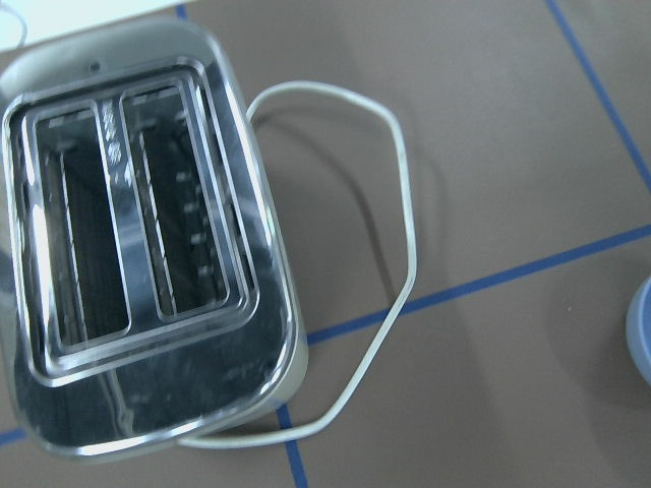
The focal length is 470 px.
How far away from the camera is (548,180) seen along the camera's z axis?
48.3 centimetres

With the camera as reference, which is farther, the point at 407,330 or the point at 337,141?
the point at 337,141

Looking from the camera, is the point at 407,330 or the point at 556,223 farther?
the point at 556,223

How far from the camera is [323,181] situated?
0.488m

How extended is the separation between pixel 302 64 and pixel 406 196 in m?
0.199

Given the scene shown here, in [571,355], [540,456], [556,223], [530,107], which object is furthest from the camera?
[530,107]

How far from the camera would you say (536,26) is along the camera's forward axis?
0.548 metres

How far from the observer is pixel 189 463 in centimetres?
40.3

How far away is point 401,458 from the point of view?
40.1cm

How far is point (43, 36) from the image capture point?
1.815 ft

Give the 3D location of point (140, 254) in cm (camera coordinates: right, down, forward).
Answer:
(-11.2, 0.5, 28.7)

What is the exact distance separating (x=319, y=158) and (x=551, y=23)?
322mm

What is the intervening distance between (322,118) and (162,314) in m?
0.313

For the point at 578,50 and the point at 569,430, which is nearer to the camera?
the point at 569,430

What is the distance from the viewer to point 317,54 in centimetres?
54.1

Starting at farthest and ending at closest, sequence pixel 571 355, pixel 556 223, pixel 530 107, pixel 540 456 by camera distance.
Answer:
pixel 530 107 → pixel 556 223 → pixel 571 355 → pixel 540 456

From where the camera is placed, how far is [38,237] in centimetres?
29.2

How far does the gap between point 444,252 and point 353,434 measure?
189 mm

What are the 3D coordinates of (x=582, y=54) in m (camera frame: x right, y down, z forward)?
(0.292, -0.218, 0.534)

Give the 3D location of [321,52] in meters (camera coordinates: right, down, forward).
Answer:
(-0.004, -0.222, 0.542)

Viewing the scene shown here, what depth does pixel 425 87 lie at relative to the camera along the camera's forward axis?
20.58 inches

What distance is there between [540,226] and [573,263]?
0.047 meters

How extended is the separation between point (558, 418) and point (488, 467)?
0.247 ft
